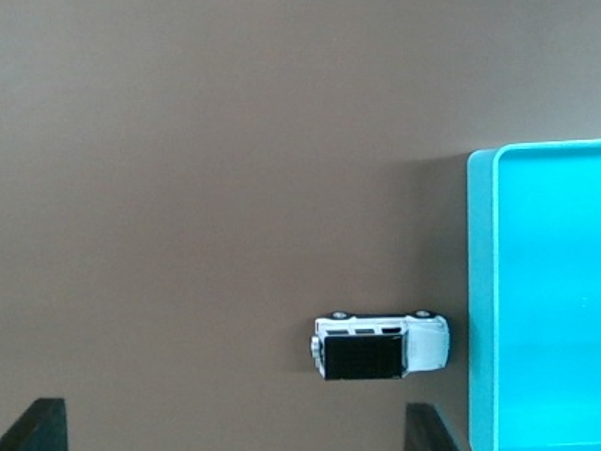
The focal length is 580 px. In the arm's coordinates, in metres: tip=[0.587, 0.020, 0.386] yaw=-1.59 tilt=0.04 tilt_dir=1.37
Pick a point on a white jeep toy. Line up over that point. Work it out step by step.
White jeep toy: pixel (380, 346)
Spot straight below the gripper: (279, 221)
Error right in the picture ≈ 0.091 m
Error up in the picture ≈ -0.107 m
Picture right, in the arm's axes = (cos(yaw), sin(yaw)) = (cos(-1.59), sin(-1.59)) = (-0.019, -1.000)
Picture up, in the arm's axes = (-sin(yaw), cos(yaw)) = (1.000, -0.019)
Move = error right · picture right + error up · picture up = 0.091 · (-0.019, -1.000) + (-0.107) · (1.000, -0.019) = (-0.109, -0.089) m
Goal = tip + move = (0.587, 0.020) + (-0.109, -0.089) = (0.478, -0.069) m
Length of the move = √((-0.109)² + (-0.089)²) = 0.141 m
Lined up already (within 0.02 m)? 0.141 ≥ 0.02, so no
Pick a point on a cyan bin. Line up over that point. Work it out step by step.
Cyan bin: pixel (482, 289)
Spot straight below the gripper: (279, 221)
Error right in the picture ≈ 0.178 m
Error up in the picture ≈ -0.054 m
Picture right, in the arm's axes = (cos(yaw), sin(yaw)) = (cos(-1.59), sin(-1.59)) = (-0.019, -1.000)
Picture up, in the arm's axes = (-sin(yaw), cos(yaw)) = (1.000, -0.019)
Move = error right · picture right + error up · picture up = 0.178 · (-0.019, -1.000) + (-0.054) · (1.000, -0.019) = (-0.057, -0.177) m
Goal = tip + move = (0.587, 0.020) + (-0.057, -0.177) = (0.530, -0.157) m
Length of the move = √((-0.057)² + (-0.177)²) = 0.186 m
Lined up already (within 0.02 m)? 0.186 ≥ 0.02, so no
